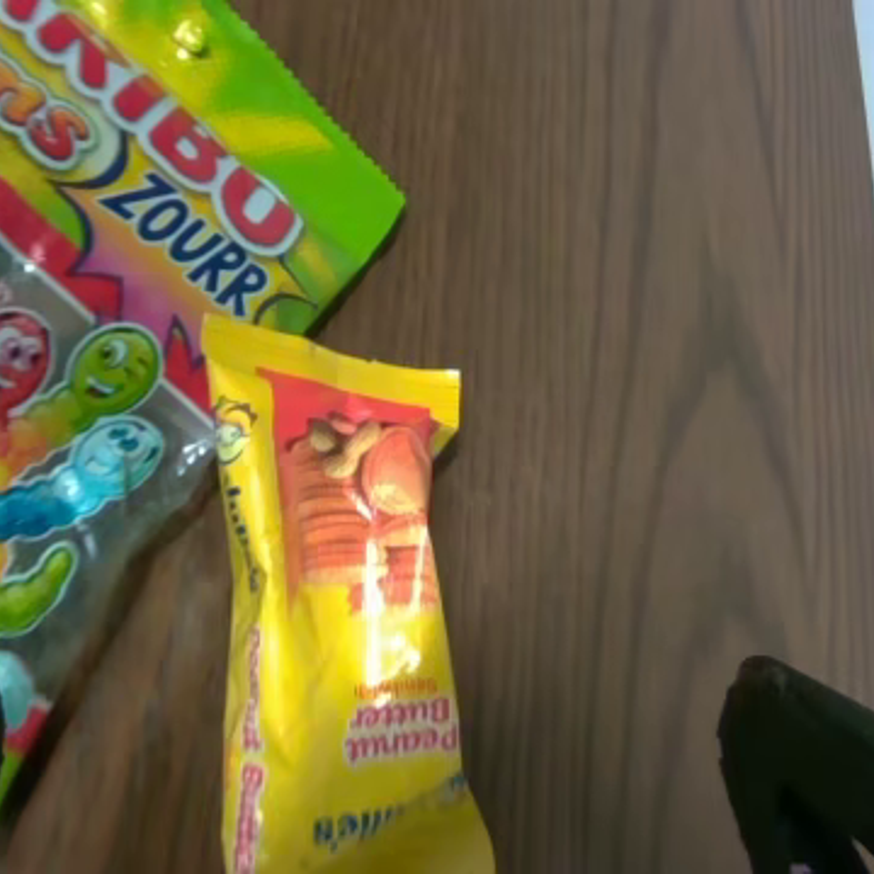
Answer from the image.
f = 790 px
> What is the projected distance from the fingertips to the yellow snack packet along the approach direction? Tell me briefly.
Estimated 31 millimetres.
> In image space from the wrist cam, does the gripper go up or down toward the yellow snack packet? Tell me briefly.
Needs to go down.
